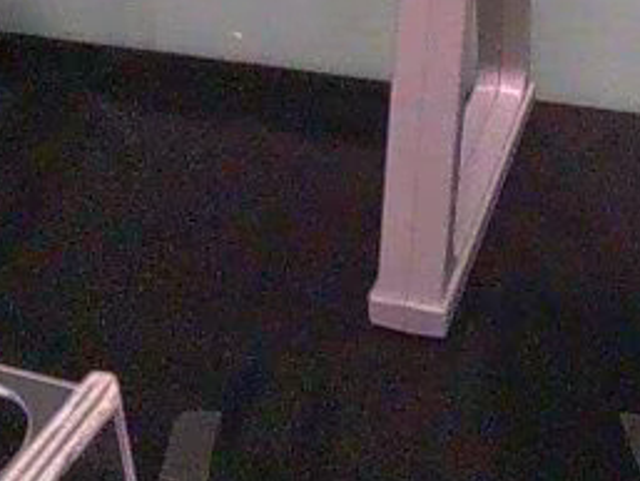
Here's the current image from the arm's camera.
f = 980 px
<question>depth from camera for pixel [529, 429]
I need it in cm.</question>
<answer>approximately 28.0 cm</answer>
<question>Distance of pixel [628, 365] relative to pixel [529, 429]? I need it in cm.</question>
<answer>approximately 4.2 cm</answer>
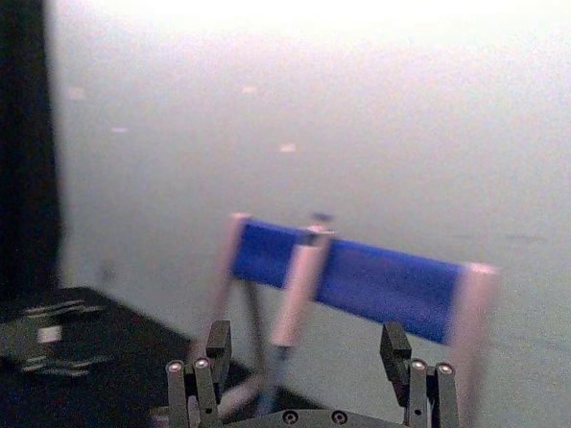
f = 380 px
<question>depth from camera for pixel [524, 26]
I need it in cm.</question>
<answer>approximately 36.5 cm</answer>
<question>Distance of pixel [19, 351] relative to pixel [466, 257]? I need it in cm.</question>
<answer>approximately 47.4 cm</answer>
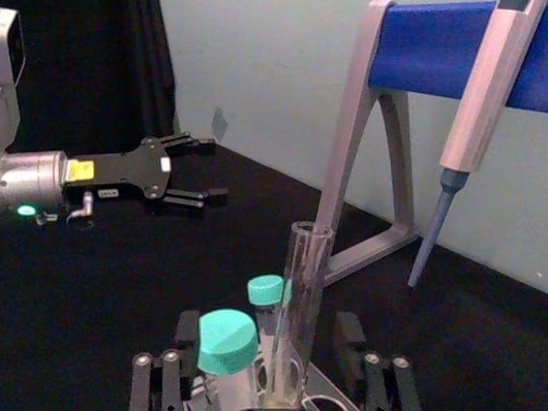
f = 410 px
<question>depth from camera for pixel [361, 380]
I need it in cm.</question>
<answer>approximately 13.6 cm</answer>
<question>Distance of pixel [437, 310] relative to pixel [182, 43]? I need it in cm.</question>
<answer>approximately 74.0 cm</answer>
